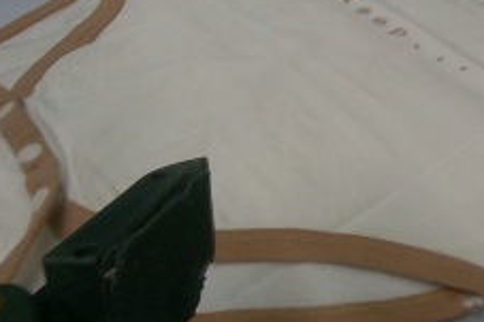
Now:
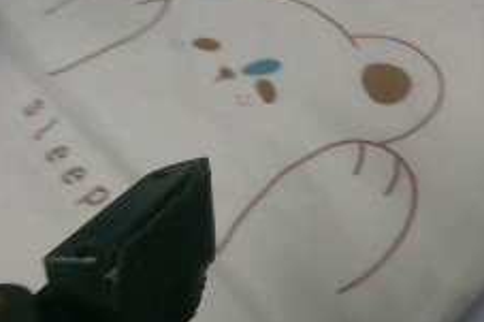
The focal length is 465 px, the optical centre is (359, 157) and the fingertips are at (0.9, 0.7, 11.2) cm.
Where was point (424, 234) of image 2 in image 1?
out of view
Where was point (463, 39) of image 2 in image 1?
out of view
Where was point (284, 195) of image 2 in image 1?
out of view
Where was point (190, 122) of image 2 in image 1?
[449, 8]
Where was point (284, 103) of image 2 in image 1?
out of view
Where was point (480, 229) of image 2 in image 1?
out of view
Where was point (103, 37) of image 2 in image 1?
out of view
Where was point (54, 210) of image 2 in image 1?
[374, 35]
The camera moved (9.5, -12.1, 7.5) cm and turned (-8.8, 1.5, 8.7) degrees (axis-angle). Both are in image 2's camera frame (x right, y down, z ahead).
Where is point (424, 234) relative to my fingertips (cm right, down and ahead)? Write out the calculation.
In image 1: out of view, so can't triangulate
Estimated depth: about 15.2 cm
Right of the camera = (x - centre x) * depth / focal length = (424 - 359) * 15.2 / 465 = 2.1 cm
Down from the camera = (y - centre y) * depth / focal length = (234 - 157) * 15.2 / 465 = 2.5 cm
Offset = (right, down, depth) - fingertips = (2.1, 2.5, 15.2) - (0.9, 0.7, 11.2) = (1.2, 1.8, 4.0) cm
Would the fingertips close on that exact spot? no
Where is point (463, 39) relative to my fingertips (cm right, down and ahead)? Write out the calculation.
In image 1: out of view, so can't triangulate
Estimated depth: about 20.3 cm
Right of the camera = (x - centre x) * depth / focal length = (463 - 359) * 20.3 / 465 = 4.5 cm
Down from the camera = (y - centre y) * depth / focal length = (39 - 157) * 20.3 / 465 = -5.2 cm
Offset = (right, down, depth) - fingertips = (4.5, -5.2, 20.3) - (0.9, 0.7, 11.2) = (3.6, -5.9, 9.1) cm
Would the fingertips close on that exact spot? no
